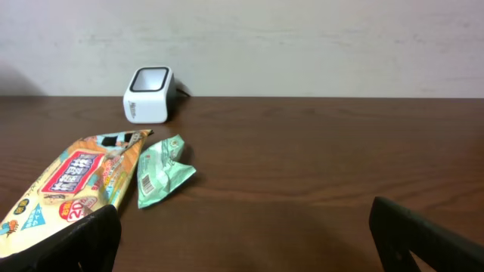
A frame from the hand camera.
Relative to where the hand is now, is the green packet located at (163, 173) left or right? left
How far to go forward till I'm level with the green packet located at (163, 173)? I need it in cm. approximately 19.2 cm
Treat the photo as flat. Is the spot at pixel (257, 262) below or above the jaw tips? below
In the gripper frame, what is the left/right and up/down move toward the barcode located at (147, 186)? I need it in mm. 119 mm left and 117 mm down
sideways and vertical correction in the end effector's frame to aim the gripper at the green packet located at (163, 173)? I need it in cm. 9.8 cm left and 10.3 cm down
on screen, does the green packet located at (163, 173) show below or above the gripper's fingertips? above
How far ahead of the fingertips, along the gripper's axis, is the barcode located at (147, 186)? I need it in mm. approximately 183 mm
